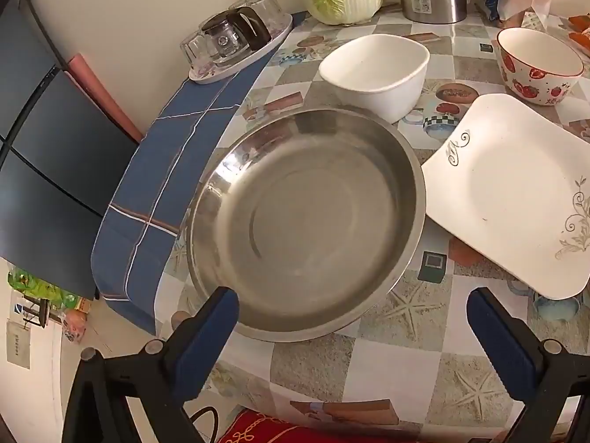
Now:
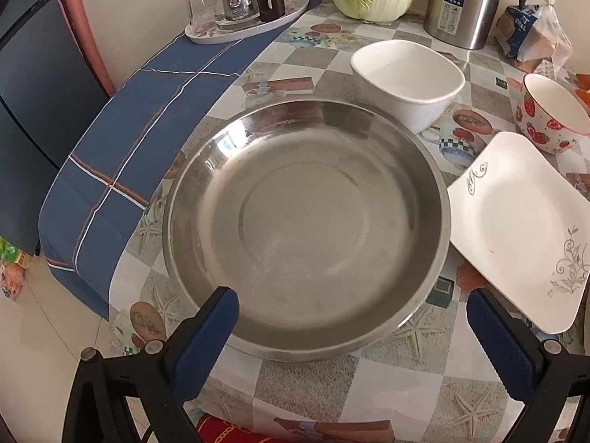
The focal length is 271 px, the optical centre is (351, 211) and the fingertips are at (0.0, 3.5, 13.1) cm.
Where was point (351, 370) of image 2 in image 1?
[349, 350]
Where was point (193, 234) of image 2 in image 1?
[212, 250]
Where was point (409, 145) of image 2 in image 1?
[384, 133]
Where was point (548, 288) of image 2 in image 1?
[557, 249]
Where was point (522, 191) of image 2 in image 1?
[514, 151]
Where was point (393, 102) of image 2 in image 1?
[362, 97]
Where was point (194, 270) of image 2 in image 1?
[215, 279]
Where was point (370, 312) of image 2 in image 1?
[361, 291]
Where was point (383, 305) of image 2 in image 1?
[371, 283]
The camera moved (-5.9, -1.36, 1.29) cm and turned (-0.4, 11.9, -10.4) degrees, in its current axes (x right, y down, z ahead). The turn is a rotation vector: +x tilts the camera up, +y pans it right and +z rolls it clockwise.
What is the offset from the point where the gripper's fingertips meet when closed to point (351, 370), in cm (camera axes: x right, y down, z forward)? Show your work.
Same point in image 1: (349, 350)
Lens distortion: large, but it has little effect on this depth
Without the rotation = (349, 350) rotated by (0.4, -11.9, 10.4) degrees = (266, 344)
Shift in x = 266 - 351 = -85 px
Pixels from centre = 266 - 351 = -85 px
Depth = (focal length * move right - pixels from centre * move ahead) / shift = (271 * (-5.9) - (-85) * 1.29) / (-85) = (-1598.9 - (-109.65)) / (-85) = -1489.25 / (-85) = 17.5 cm
Right of the camera ~ 0.0 cm
Down from the camera ~ 11.7 cm
Offset = (right, down, depth) - fingertips = (0.0, 11.7, 17.5) - (0.0, 3.5, 13.1) = (0.0, 8.2, 4.4) cm
If I closed now, would that point be between the fingertips? no
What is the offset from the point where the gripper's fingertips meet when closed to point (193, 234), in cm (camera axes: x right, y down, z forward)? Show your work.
Same point in image 1: (212, 250)
Lens distortion: large, but it has little effect on this depth
Without the rotation = (212, 250) rotated by (0.4, -11.9, 10.4) degrees = (126, 219)
Shift in x = 126 - 193 = -67 px
Pixels from centre = 126 - 351 = -225 px
Depth = (focal length * move right - pixels from centre * move ahead) / shift = (271 * (-5.9) - (-225) * 1.29) / (-67) = (-1598.9 - (-290.25)) / (-67) = -1308.65 / (-67) = 19.5 cm
Right of the camera ~ -13.0 cm
Down from the camera ~ 1.9 cm
Offset = (right, down, depth) - fingertips = (-13.0, 1.9, 19.5) - (0.0, 3.5, 13.1) = (-13.0, -1.6, 6.4) cm
If I closed now, would that point be between the fingertips? no
